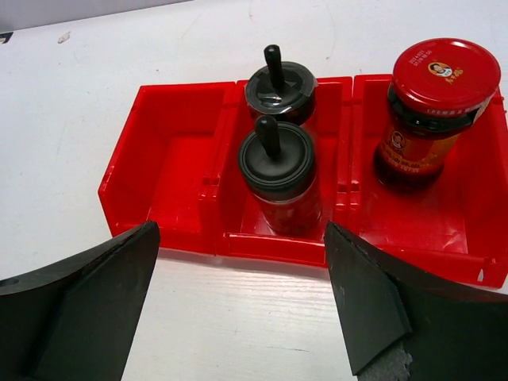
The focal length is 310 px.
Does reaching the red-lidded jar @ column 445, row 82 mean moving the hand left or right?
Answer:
Right.
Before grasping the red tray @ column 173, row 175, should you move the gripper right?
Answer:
No.
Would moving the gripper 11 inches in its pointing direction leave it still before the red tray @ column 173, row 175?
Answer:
No.
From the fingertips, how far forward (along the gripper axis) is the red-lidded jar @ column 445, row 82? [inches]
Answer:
About 4.2 inches.
